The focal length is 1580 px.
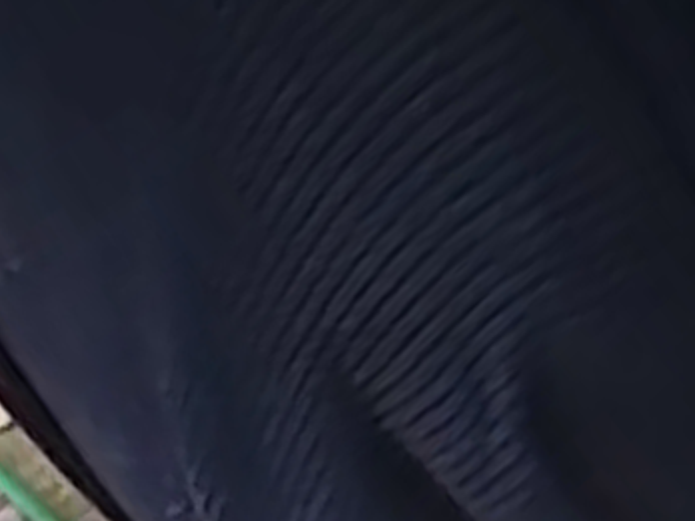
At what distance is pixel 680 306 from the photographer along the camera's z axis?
7.30 inches

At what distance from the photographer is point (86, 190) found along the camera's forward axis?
191 millimetres

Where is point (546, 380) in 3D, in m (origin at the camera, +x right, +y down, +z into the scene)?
(0.023, 0.014, 0.185)

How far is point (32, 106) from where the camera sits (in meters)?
0.19

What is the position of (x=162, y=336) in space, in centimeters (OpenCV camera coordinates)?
(-2.3, 0.9, 19.5)

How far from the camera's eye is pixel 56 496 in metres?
0.61

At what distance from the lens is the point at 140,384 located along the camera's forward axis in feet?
0.66

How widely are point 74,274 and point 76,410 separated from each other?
0.091ft

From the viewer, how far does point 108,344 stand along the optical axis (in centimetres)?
20.2

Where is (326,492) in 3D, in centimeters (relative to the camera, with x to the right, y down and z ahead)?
(-0.3, 3.0, 20.1)

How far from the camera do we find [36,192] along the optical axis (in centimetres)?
19.4

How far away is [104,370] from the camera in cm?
20.5

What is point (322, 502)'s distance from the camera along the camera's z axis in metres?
0.20
